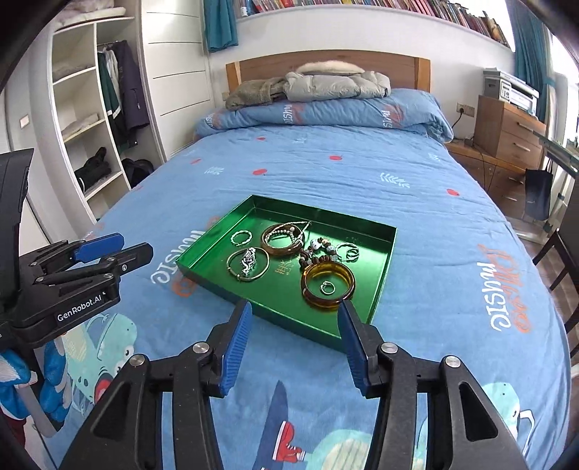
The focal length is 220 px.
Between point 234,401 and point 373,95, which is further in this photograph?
point 373,95

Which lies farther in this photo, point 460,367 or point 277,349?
point 277,349

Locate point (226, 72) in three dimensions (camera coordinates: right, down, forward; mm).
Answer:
(-583, -1488, 1412)

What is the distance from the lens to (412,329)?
0.244m

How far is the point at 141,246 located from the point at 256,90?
1.306 metres

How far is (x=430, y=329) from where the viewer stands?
0.237 meters

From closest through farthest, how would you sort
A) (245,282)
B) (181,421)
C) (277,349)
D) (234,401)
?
1. (181,421)
2. (234,401)
3. (277,349)
4. (245,282)

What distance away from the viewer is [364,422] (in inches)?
6.69

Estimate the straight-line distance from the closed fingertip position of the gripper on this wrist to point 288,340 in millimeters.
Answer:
145

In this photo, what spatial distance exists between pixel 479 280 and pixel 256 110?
131.7 cm

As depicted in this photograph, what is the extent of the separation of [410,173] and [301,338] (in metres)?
0.586

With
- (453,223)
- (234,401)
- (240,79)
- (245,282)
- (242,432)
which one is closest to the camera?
(242,432)

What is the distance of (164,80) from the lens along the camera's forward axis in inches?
40.59

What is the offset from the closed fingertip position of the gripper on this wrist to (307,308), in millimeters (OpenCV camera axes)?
(15, 45, 156)

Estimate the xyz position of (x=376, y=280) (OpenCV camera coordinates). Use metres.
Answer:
(0.119, 0.049, 0.309)

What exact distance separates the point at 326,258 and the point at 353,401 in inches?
7.96

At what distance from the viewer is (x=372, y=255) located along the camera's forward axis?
1.137 feet

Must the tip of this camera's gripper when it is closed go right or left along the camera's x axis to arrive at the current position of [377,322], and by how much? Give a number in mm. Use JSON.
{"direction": "right", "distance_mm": 104}

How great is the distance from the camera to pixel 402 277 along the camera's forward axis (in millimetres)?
309

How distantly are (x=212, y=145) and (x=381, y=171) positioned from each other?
825 mm

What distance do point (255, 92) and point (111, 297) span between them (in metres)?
1.349

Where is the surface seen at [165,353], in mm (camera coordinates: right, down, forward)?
(-178, 147, 245)

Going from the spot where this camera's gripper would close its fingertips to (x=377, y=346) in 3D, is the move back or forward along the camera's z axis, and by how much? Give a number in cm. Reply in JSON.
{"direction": "back", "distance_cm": 4.9}

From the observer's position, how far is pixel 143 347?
249 mm

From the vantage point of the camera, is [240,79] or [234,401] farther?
[240,79]

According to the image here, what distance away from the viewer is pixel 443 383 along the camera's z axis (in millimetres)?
55

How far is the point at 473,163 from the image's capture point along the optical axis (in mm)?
1039
